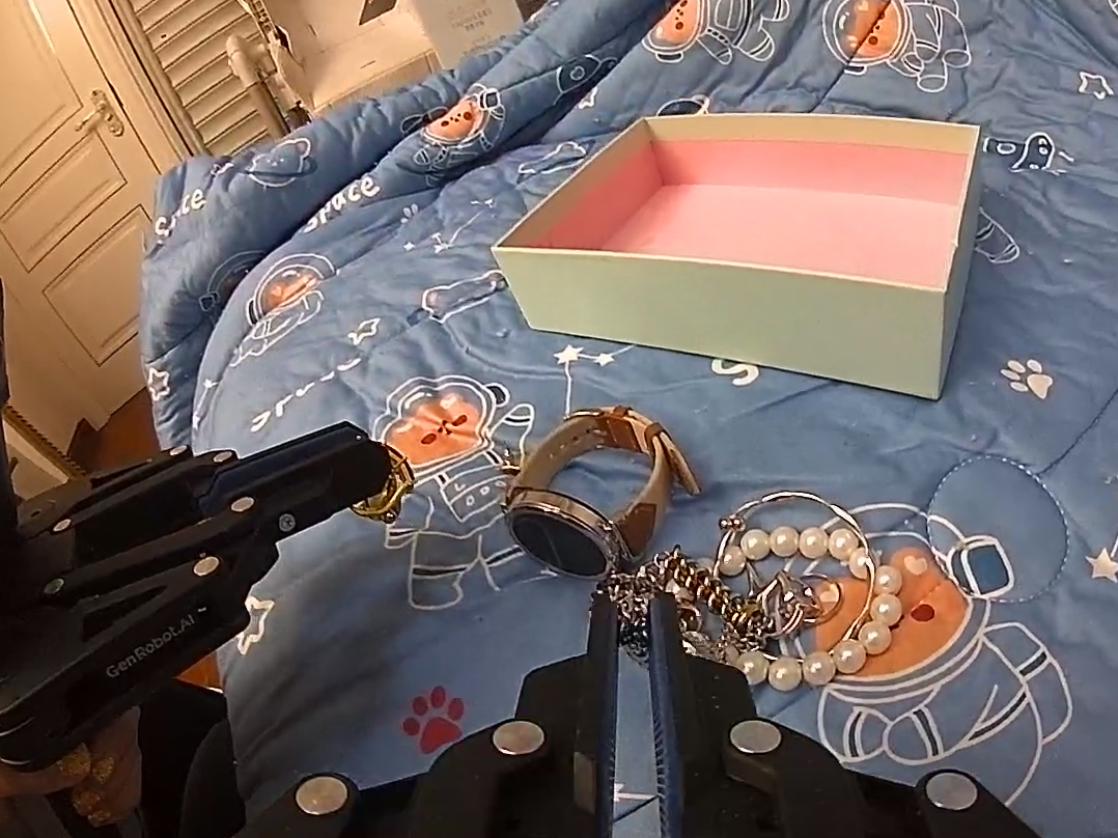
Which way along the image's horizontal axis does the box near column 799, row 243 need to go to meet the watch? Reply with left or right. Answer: left
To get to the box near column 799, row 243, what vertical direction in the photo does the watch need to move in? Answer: up
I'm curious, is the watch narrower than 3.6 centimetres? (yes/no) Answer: No
